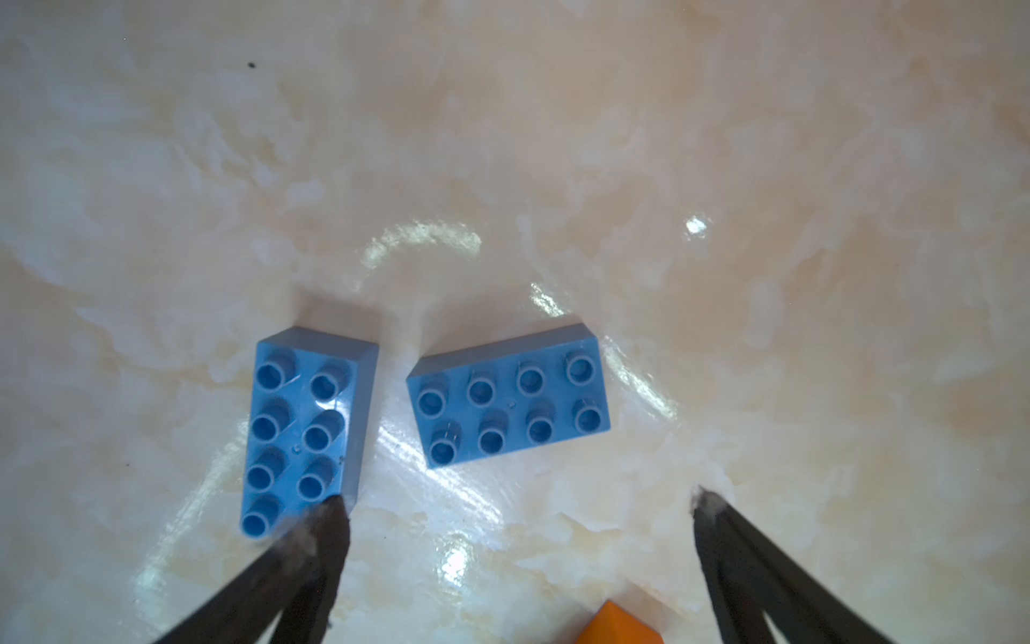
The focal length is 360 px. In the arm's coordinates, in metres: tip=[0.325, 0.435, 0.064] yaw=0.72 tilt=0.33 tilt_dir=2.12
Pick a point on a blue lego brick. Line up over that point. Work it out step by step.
Blue lego brick: pixel (513, 394)
Going straight down, the gripper lands at: (507, 435)
Gap right in the picture ≈ 0.001 m
Gap up in the picture ≈ 0.023 m
Picture right, in the arm's axes = (cos(yaw), sin(yaw)) = (cos(0.72), sin(0.72)) = (0.752, 0.659)
Picture up, in the arm's axes = (-sin(yaw), cos(yaw)) = (-0.659, 0.752)
Move = gap right · picture right + gap up · picture up = 0.001 · (0.752, 0.659) + 0.023 · (-0.659, 0.752) = (-0.014, 0.018) m
Target = tip + move = (0.325, 0.435) + (-0.014, 0.018) = (0.311, 0.453) m
Distance to move = √((-0.014)² + 0.018²) = 0.023 m
Already lined up (within 0.02 m)? 0.023 ≥ 0.02, so no
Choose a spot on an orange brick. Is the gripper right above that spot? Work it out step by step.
Orange brick: pixel (609, 624)
Going straight down, the gripper lands at: (507, 435)
Gap right in the picture ≈ 0.044 m
Gap up in the picture ≈ -0.077 m
Picture right, in the arm's axes = (cos(yaw), sin(yaw)) = (cos(0.72), sin(0.72)) = (0.752, 0.659)
Picture up, in the arm's axes = (-sin(yaw), cos(yaw)) = (-0.659, 0.752)
Move = gap right · picture right + gap up · picture up = 0.044 · (0.752, 0.659) + (-0.077) · (-0.659, 0.752) = (0.084, -0.029) m
Target = tip + move = (0.325, 0.435) + (0.084, -0.029) = (0.409, 0.406) m
Distance to move = √(0.084² + (-0.029)²) = 0.089 m
Lined up (within 0.02 m)? 0.089 ≥ 0.02, so no
